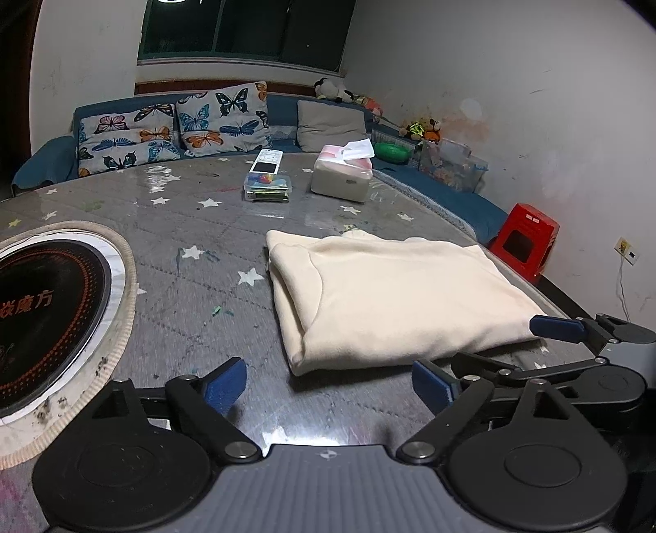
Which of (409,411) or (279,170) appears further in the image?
(279,170)

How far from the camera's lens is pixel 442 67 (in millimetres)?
1817

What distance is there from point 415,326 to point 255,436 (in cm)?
13.2

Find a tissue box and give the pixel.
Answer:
(342, 176)

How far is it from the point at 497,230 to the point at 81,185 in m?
1.86

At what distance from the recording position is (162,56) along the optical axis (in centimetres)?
168.2

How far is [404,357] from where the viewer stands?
0.668ft

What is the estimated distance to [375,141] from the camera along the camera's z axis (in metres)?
2.33

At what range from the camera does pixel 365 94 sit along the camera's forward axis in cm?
255.0

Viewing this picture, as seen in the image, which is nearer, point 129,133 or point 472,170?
point 129,133

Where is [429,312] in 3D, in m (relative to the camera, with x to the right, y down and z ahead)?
(0.078, 0.018, 0.230)

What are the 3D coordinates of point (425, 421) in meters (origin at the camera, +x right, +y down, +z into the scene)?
(0.064, 0.088, 0.184)

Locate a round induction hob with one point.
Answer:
[41, 312]

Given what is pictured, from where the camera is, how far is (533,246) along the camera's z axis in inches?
56.56

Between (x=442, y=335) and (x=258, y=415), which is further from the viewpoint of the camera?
(x=442, y=335)

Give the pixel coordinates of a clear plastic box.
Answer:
[269,187]

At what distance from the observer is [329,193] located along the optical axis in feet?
1.47

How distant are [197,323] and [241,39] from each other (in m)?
3.01

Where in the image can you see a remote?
(267, 161)

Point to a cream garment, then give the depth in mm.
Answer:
(394,295), 238 mm

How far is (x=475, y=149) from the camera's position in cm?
186.7

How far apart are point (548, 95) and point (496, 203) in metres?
0.90

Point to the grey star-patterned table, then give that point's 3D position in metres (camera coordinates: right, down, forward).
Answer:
(197, 287), at (-0.112, -0.001, 0.241)
